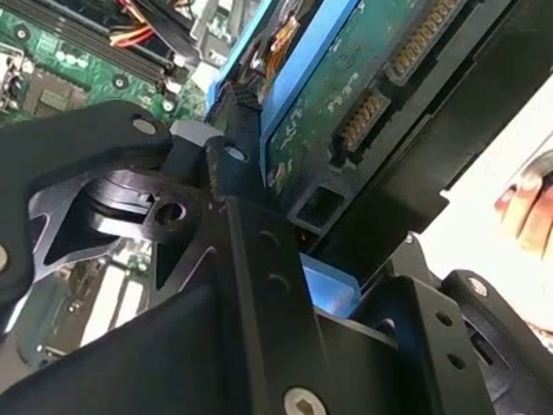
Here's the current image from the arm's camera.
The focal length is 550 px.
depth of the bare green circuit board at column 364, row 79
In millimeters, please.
Somewhere near 105 mm.

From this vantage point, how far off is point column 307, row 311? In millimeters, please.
Approximately 80 mm.

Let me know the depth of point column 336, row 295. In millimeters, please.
That's 116 mm.

